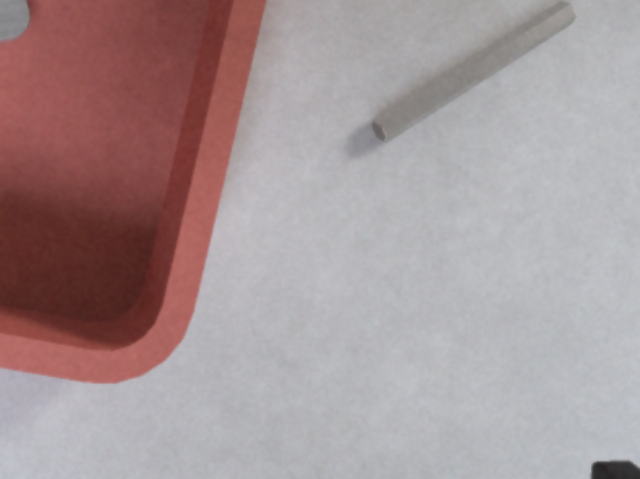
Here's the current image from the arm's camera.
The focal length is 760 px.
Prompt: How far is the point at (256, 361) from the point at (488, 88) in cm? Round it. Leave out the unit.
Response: 10

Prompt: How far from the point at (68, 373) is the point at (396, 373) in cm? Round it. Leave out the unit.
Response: 10

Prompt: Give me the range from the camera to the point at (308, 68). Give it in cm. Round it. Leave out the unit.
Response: 20

